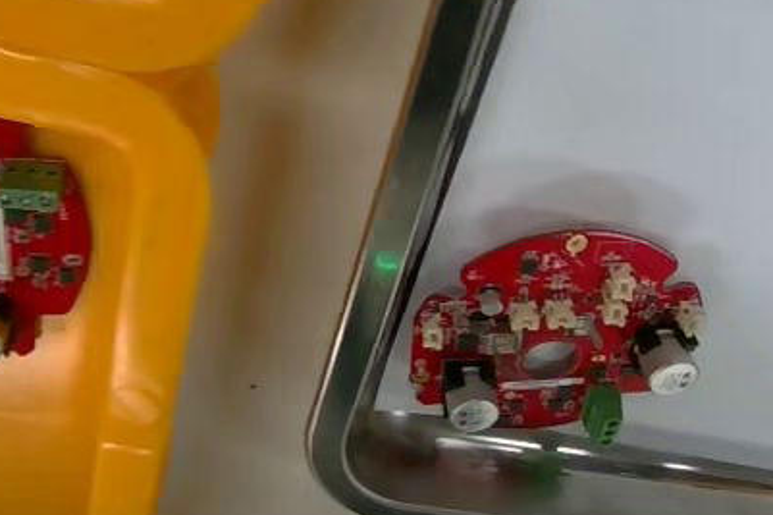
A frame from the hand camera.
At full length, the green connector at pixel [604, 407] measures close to 0.021 m.
